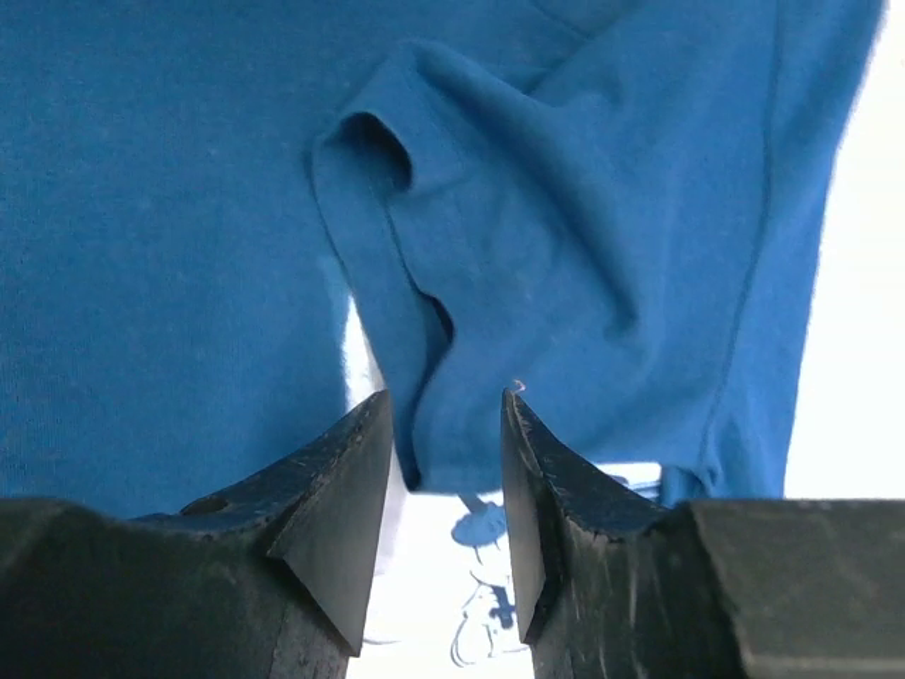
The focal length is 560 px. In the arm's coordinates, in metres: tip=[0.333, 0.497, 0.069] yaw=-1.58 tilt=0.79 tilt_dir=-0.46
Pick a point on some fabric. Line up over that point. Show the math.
Fabric: pixel (563, 197)
Spot straight below the gripper: (400, 372)
Error right in the image ~ 0.054 m
Error up in the image ~ 0.058 m
Image right, in the arm's axes = (cos(yaw), sin(yaw)) = (cos(-1.58), sin(-1.58)) = (-0.009, -1.000)
Image up, in the arm's axes = (-sin(yaw), cos(yaw)) = (1.000, -0.009)
Move = error right * image right + error up * image up = 0.054 * (-0.009, -1.000) + 0.058 * (1.000, -0.009) = (0.058, -0.055) m
Target = tip + move = (0.333, 0.497) + (0.058, -0.055) = (0.391, 0.442) m
Length of the move = sqrt(0.058**2 + (-0.055)**2) = 0.080 m
Already lined up (within 0.02 m)? 0.080 >= 0.02, so no
